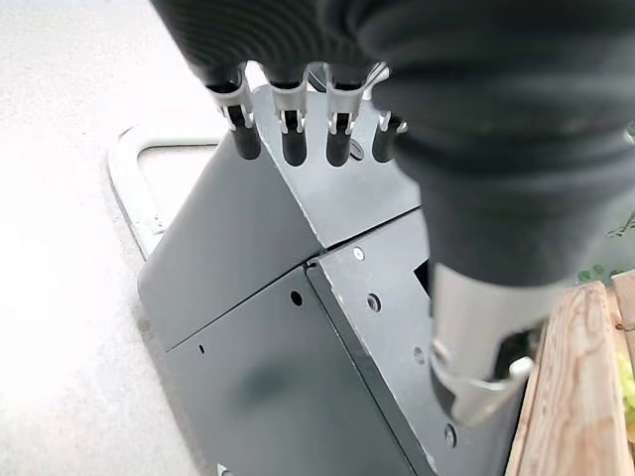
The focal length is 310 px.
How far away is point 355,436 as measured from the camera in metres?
0.19

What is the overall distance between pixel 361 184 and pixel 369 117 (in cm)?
12.3

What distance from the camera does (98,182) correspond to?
51.2 centimetres

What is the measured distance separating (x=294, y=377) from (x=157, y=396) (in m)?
0.28

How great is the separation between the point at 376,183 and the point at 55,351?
1.371 feet

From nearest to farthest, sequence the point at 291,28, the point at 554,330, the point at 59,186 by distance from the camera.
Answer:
the point at 291,28 → the point at 554,330 → the point at 59,186

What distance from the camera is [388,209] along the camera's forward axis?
27.1cm

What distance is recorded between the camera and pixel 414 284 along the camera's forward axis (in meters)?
0.24

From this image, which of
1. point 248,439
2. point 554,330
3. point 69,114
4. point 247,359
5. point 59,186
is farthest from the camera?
point 69,114

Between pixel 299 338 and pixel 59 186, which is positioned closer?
pixel 299 338

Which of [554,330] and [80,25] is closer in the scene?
[554,330]

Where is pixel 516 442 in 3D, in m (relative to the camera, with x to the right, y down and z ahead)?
(0.141, 0.137, 0.224)

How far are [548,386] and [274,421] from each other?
0.757 feet

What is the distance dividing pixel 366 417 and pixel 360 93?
0.17m

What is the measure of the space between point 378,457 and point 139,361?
0.36 m

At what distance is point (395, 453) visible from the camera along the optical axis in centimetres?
17.6

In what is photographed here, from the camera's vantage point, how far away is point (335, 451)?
209 millimetres

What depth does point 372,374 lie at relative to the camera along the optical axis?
0.587ft

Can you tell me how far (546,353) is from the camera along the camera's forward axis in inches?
11.98

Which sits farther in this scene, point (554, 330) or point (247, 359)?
point (554, 330)

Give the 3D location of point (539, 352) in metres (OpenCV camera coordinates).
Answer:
(0.220, 0.100, 0.314)

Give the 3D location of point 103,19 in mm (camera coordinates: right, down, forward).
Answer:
(-506, -546, 716)

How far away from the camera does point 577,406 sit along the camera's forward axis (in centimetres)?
22.5
